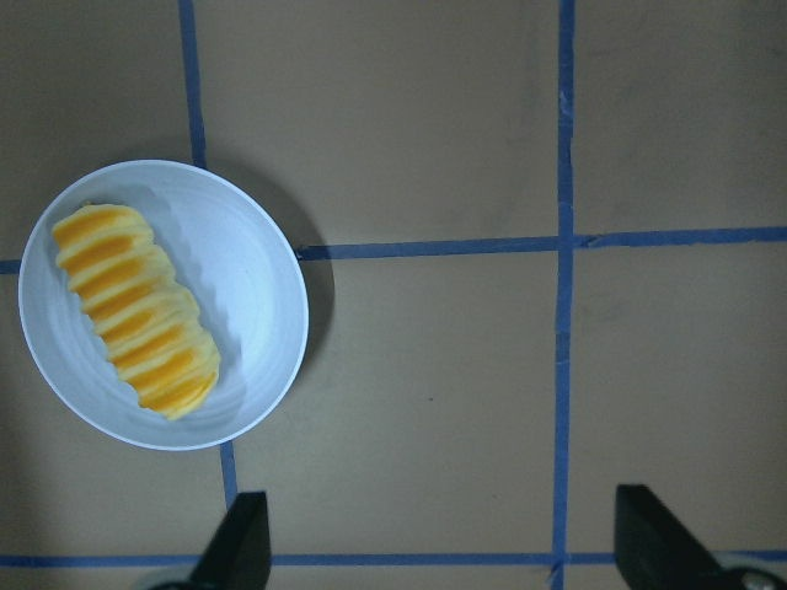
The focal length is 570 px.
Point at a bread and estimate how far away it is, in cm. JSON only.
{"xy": [143, 314], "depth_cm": 36.5}
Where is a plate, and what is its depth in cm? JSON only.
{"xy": [230, 255], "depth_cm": 39.3}
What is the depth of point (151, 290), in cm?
37.0
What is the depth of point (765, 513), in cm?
41.6
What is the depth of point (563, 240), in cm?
38.2
